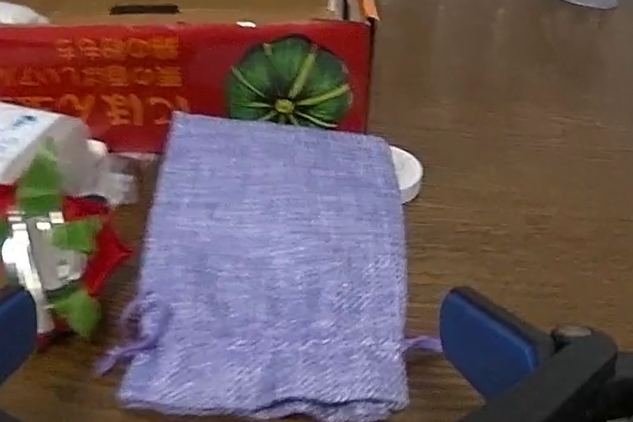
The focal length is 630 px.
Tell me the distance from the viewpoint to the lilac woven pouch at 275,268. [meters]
Roughly 0.211 meters.

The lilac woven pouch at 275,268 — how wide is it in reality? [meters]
Roughly 0.092 meters.

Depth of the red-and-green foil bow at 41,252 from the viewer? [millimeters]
Roughly 201 millimeters.

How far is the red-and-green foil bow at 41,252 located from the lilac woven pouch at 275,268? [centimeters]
Roughly 8.0 centimeters.

